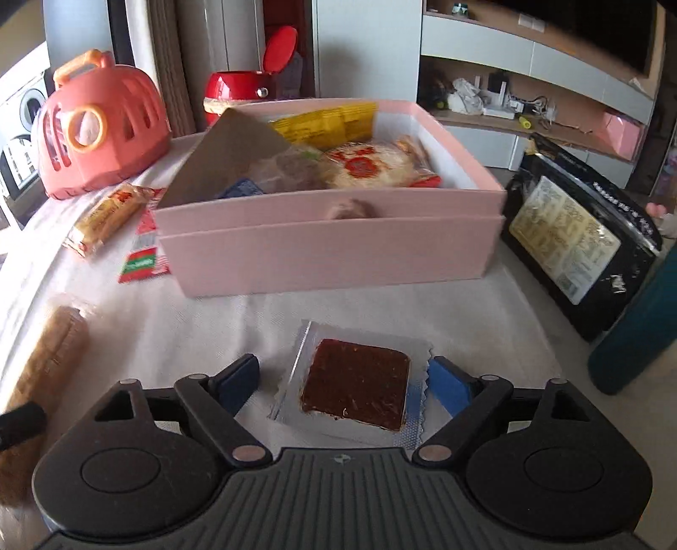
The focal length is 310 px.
How far into the scene is the surface at <136, 362>, counting from the camera? -> 15.6 centimetres
camera to the flat brown square bar distance pls
Not visible? Then just say "NOT_FOUND". -> 15.3 centimetres
What's the distance from my viewpoint to the surface at <172, 182>? -> 16.4 centimetres
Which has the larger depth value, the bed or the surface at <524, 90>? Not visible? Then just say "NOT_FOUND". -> NOT_FOUND
